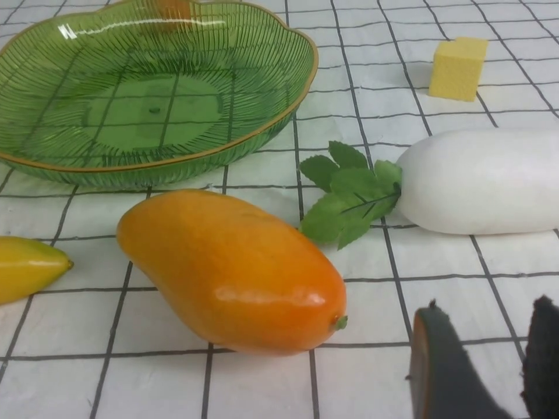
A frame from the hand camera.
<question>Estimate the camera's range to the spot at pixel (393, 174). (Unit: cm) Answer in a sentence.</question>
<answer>Along the camera's viewing axis, the spot at pixel (393, 174) is 29.6 cm out.</answer>
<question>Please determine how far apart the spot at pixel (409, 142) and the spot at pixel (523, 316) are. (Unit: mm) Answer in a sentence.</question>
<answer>The actual distance between the spot at pixel (409, 142) and the spot at pixel (523, 316) is close to 154 mm.</answer>
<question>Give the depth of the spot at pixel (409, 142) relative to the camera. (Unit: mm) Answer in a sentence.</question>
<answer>The distance from the camera to the spot at pixel (409, 142) is 373 mm.</answer>
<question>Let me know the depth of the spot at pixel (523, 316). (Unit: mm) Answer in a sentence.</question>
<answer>From the lens, the spot at pixel (523, 316) is about 259 mm away.</answer>
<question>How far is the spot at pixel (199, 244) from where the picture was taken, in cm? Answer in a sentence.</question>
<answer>The spot at pixel (199, 244) lies at roughly 23.0 cm from the camera.</answer>
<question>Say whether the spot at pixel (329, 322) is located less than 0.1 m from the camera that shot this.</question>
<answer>no</answer>
